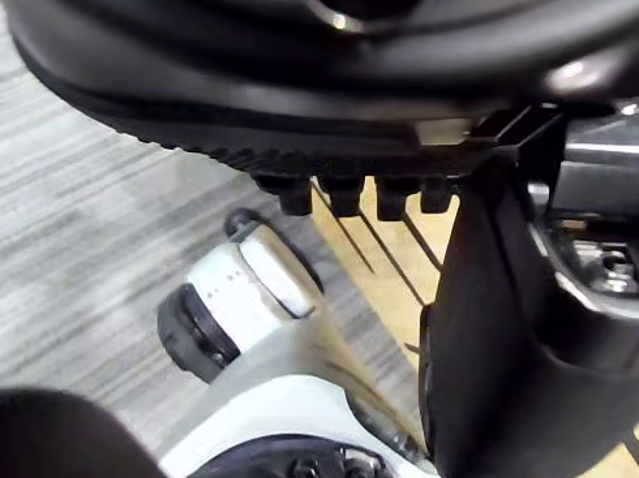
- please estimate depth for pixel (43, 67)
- about 57 mm
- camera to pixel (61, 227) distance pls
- about 670 mm
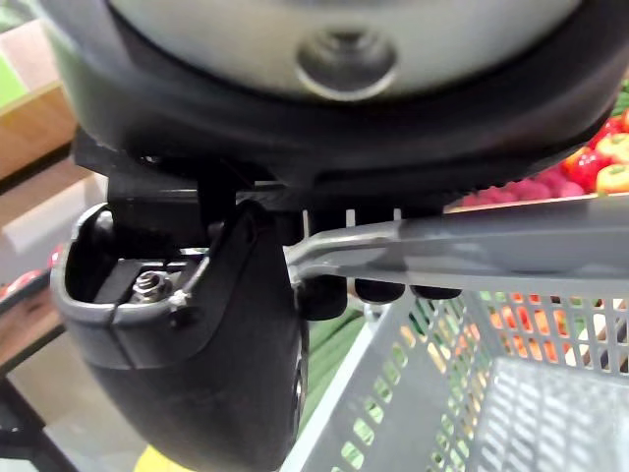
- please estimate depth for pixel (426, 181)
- about 61 mm
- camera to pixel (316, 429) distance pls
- about 176 mm
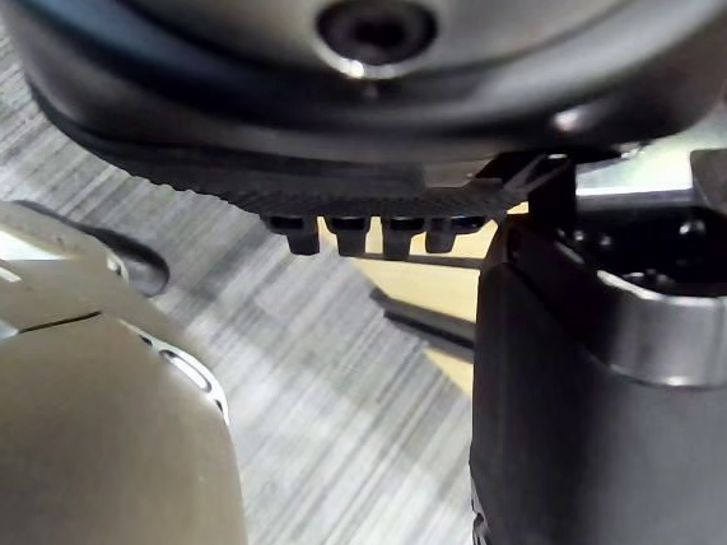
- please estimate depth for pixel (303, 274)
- about 656 mm
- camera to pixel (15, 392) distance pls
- about 143 mm
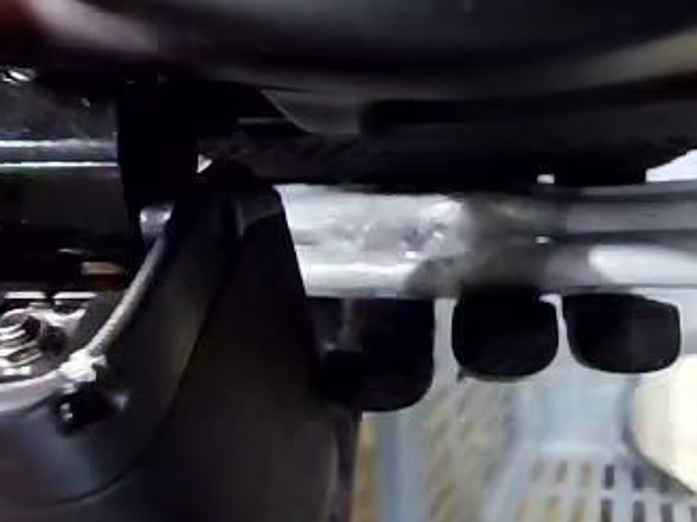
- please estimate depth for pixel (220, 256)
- about 65 mm
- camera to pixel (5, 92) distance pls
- about 59 mm
